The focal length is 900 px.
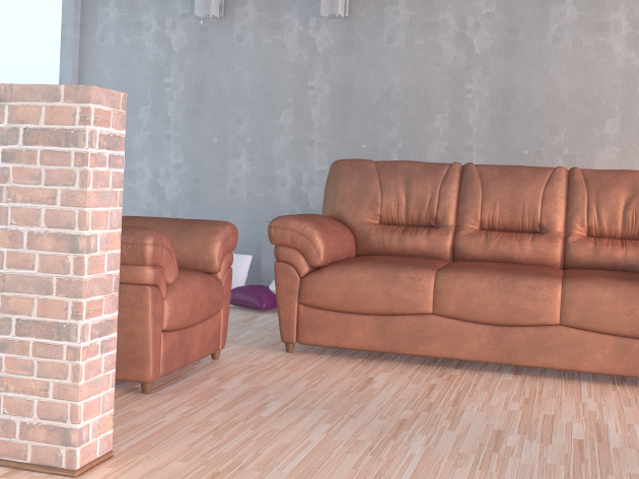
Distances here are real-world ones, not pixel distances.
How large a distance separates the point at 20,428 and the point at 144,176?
4005 mm

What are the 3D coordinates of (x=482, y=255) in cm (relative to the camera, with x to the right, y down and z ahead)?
(83, 8, 460)

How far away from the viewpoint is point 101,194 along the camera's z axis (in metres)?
2.49

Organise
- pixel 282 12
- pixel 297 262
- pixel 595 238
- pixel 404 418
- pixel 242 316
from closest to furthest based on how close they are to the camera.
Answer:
pixel 404 418 → pixel 297 262 → pixel 595 238 → pixel 242 316 → pixel 282 12

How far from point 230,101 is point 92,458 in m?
3.94

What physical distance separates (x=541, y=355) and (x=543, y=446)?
106cm

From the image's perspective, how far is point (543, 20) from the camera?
18.3 ft

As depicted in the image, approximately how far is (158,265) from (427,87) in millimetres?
2961

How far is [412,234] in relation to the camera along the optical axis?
472cm

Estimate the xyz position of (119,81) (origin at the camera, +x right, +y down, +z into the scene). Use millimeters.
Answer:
(-1429, -1126, 6383)

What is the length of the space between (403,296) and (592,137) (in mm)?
2126

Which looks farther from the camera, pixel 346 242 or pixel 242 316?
pixel 242 316

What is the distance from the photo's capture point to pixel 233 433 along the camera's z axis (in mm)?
2939

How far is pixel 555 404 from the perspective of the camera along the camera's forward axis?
3.54 meters

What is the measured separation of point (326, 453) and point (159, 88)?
408cm

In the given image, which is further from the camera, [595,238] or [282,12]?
[282,12]

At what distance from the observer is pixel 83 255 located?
2.42 metres

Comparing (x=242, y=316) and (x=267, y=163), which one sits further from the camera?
(x=267, y=163)

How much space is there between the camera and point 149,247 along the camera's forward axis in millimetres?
3259

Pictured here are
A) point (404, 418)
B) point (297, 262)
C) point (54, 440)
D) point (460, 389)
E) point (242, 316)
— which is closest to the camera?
point (54, 440)

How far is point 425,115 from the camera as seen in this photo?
5.81m

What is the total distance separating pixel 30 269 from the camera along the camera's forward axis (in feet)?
8.10

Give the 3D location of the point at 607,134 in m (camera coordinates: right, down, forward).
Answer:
(1.77, -0.65, 5.51)
